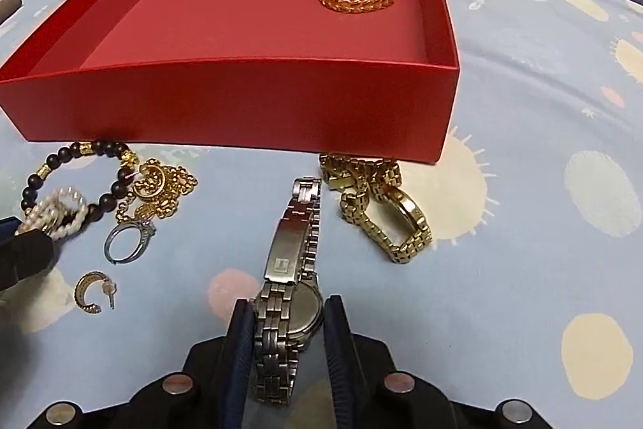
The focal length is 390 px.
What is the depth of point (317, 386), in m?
0.12
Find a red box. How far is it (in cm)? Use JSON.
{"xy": [174, 70], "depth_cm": 14.4}
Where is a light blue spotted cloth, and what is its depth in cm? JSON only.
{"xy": [606, 275], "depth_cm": 11.8}
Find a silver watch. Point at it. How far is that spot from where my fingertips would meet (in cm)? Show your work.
Where the fingertips would meet: pixel (289, 315), depth ≈ 12.9 cm
Silver watch: pixel (287, 304), depth ≈ 12.2 cm
Ahead = object depth − fingertip depth = 12.2 − 12.9 = -0.7 cm
Right of the fingertips ≈ -0.1 cm
Down from the fingertips ≈ -0.6 cm
Distance = √(ahead² + right² + down²) = √((-0.7)² + (-0.1)² + (-0.6)²) = 0.9 cm
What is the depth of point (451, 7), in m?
0.23
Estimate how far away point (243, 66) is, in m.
0.14
